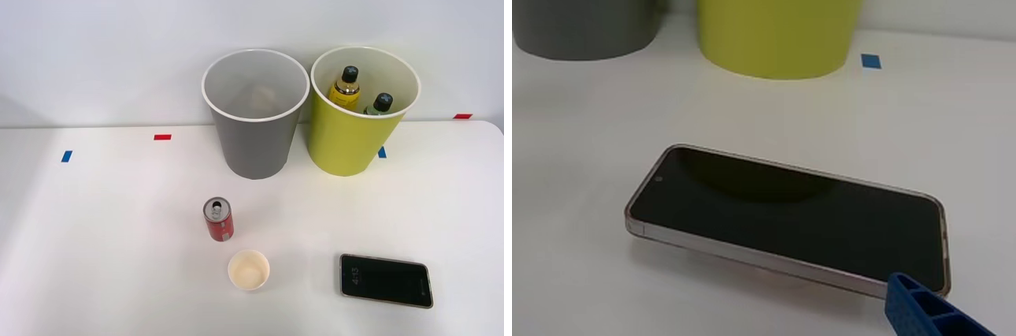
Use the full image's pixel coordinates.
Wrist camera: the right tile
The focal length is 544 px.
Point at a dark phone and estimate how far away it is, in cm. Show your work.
Pixel: (788, 217)
Edges: (636, 190), (948, 256)
Size in the image = √((948 − 636)² + (256 − 190)²) = 319 px
Physical size ≈ 16.3 cm
Depth = focal length × physical size / size in the image = 544 × 16.3 / 319 = 27.8 cm
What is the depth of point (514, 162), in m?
0.391
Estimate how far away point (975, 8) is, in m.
0.630
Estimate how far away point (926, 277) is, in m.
0.250
